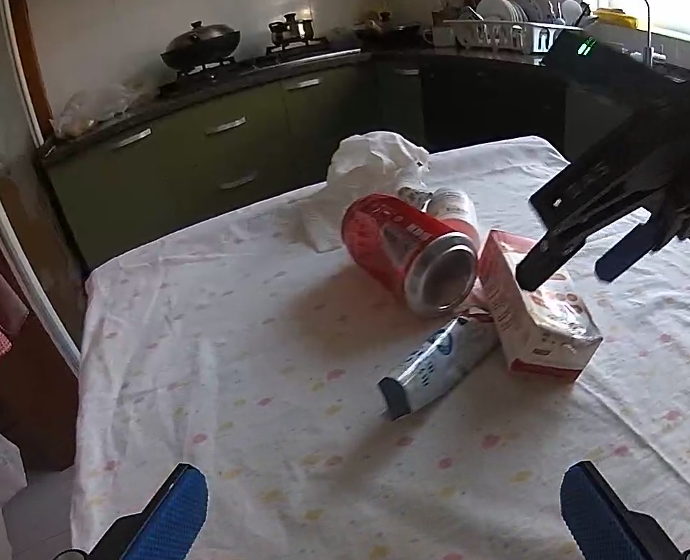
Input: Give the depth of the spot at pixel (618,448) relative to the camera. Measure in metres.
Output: 0.196 metres.
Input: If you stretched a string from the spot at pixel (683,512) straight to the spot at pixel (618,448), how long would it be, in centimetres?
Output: 5.6 centimetres.
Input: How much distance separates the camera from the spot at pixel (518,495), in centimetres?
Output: 18.8 centimetres.
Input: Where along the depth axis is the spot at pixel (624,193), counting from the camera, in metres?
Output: 0.169 metres.
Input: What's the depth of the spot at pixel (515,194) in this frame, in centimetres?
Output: 47.1 centimetres.
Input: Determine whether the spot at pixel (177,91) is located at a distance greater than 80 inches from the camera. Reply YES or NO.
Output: NO.
